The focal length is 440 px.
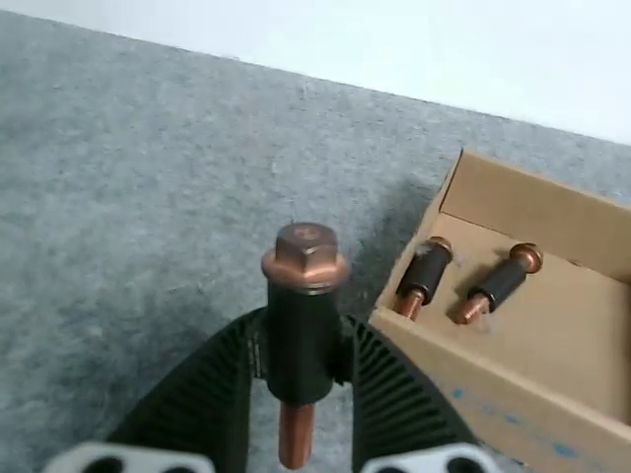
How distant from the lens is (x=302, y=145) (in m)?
0.352

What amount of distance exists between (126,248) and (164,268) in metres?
0.027

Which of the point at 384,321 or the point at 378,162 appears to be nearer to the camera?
the point at 384,321

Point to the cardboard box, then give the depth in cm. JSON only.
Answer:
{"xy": [552, 211], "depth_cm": 27.7}

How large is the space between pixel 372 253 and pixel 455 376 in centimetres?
10.8

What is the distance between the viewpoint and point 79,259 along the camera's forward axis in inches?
9.66

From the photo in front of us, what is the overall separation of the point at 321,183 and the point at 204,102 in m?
0.139

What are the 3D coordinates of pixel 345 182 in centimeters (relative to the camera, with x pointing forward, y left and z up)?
(32.5, -1.3, 4.0)

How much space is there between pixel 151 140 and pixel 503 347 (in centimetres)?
27.7

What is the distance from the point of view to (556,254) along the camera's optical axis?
11.53 inches

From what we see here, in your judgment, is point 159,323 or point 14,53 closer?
point 159,323

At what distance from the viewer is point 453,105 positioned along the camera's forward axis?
1.415ft

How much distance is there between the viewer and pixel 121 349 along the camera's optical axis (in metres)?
0.211

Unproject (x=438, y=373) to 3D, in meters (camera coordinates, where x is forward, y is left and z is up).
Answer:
(0.185, -0.046, -0.057)

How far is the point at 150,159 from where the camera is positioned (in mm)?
316

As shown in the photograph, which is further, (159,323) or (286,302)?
(159,323)

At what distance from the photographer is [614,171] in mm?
382

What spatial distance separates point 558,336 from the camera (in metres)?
0.247
